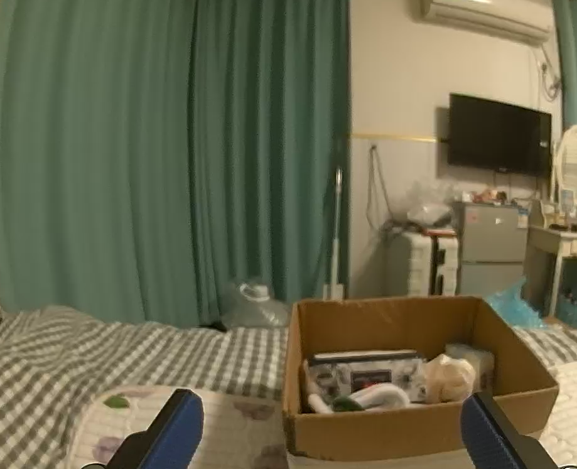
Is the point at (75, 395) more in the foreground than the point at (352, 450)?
Nope
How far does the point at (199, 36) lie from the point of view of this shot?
Its depth is about 1.66 metres.
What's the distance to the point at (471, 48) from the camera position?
1.75 metres from the camera.
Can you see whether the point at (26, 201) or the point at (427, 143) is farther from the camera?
It would be the point at (427, 143).
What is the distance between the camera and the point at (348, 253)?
Maybe 1.91 metres.
